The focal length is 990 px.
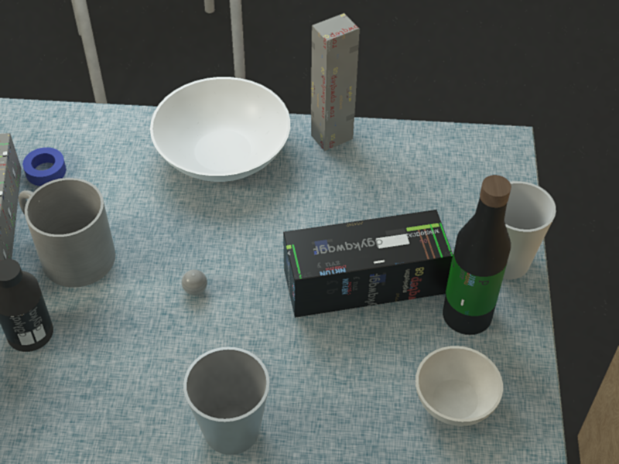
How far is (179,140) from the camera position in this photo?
1.359 m

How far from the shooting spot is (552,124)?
2.687 metres

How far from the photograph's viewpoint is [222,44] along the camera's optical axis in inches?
113.69

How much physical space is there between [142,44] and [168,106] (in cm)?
160.3

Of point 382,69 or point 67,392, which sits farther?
point 382,69

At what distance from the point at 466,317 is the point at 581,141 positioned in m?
1.628

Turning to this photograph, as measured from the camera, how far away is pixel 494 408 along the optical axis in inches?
42.05

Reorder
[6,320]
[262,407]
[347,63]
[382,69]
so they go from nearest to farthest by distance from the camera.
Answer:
[262,407]
[6,320]
[347,63]
[382,69]

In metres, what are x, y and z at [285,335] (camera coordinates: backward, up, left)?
(-1.173, -0.122, 0.029)

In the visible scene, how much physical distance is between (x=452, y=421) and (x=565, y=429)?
113.2 centimetres

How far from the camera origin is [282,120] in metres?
1.345

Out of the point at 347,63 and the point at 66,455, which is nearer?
the point at 66,455

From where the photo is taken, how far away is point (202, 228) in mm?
1276

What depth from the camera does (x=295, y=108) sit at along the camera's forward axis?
2.719 m

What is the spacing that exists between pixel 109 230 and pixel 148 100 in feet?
5.197

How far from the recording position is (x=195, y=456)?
1.073m

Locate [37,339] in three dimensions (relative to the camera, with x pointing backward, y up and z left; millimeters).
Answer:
(-1146, -125, 314)
